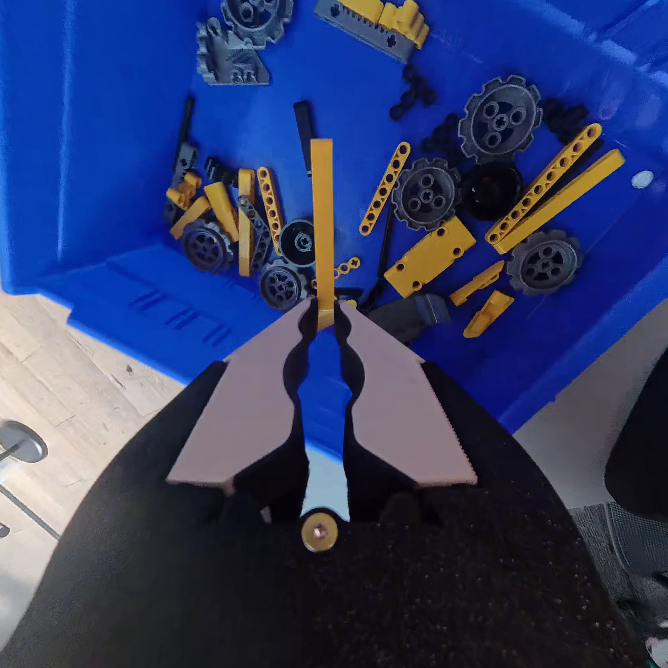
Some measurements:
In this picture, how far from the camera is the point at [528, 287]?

Approximately 19.3 cm.

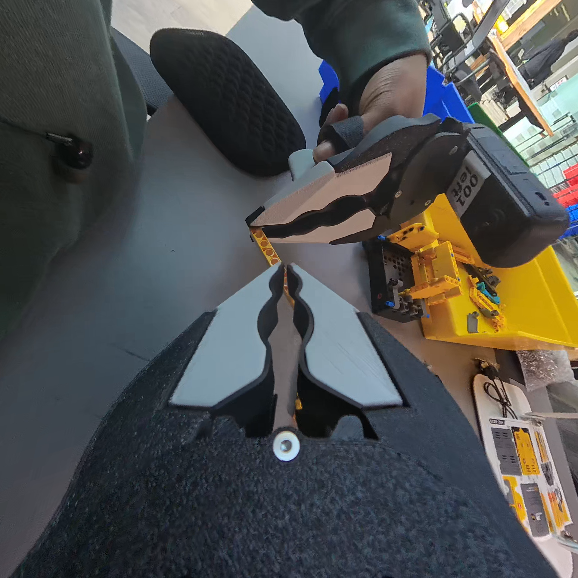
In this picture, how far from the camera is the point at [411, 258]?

Approximately 32.7 cm.

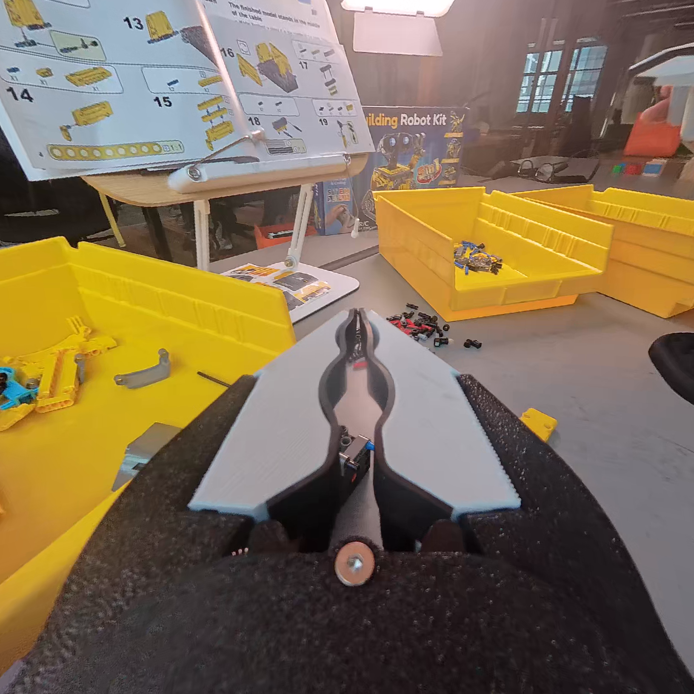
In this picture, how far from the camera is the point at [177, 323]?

Approximately 32.0 cm.

